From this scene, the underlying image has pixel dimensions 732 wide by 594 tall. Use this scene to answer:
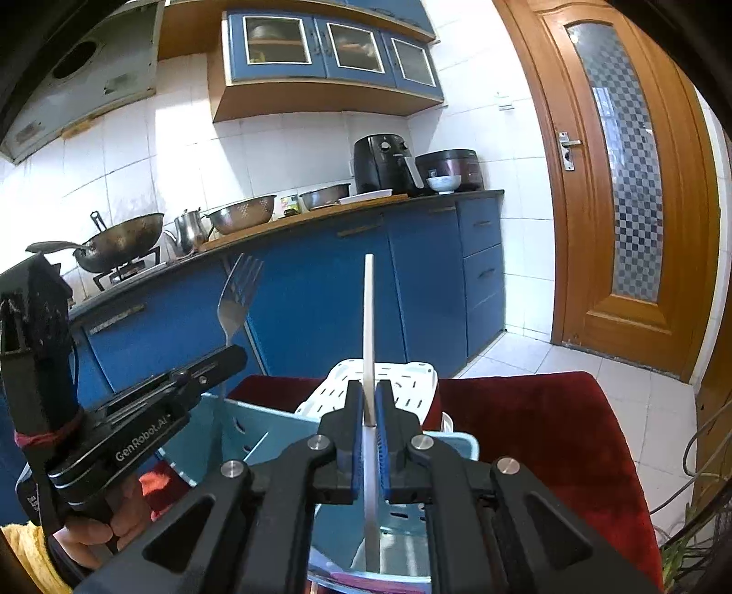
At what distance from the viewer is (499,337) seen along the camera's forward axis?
4.774 ft

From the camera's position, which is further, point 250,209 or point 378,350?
point 378,350

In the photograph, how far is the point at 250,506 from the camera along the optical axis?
62mm

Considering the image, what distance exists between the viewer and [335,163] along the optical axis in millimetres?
1197

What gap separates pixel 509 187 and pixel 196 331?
4.613 feet

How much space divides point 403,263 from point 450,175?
0.577m

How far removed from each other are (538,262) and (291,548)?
1.474 metres

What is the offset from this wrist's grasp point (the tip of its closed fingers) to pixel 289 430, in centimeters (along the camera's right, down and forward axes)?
(-4.8, 3.1, 2.6)

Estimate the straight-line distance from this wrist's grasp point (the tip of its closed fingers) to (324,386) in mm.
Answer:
147

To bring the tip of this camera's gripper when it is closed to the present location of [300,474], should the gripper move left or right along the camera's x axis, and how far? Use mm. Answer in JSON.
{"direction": "left", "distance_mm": 19}

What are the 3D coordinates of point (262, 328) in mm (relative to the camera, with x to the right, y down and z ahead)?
(-252, 27, 644)

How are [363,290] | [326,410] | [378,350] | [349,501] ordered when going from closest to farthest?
[349,501]
[326,410]
[363,290]
[378,350]

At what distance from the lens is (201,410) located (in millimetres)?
179

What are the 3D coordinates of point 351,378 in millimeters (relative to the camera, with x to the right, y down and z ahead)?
(-16, 59, 272)

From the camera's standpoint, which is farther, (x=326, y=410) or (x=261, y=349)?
(x=261, y=349)

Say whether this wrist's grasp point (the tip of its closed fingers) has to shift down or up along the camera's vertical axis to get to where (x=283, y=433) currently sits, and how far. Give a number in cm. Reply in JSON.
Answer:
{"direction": "down", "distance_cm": 3.6}

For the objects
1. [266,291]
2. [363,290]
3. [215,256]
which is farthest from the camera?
[363,290]

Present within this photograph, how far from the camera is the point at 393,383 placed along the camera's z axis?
0.250m

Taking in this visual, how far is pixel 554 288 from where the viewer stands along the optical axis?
116.7 centimetres

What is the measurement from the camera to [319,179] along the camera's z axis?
1.169 m

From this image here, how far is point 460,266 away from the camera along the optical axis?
1.087m

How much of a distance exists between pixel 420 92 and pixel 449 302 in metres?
1.039

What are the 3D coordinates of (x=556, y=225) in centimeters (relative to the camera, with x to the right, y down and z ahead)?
(87.0, -42.5, 102.9)

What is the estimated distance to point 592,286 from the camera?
991 millimetres

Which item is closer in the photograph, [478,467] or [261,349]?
[478,467]

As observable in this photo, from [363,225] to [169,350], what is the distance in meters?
0.596

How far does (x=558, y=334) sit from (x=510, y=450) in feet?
4.286
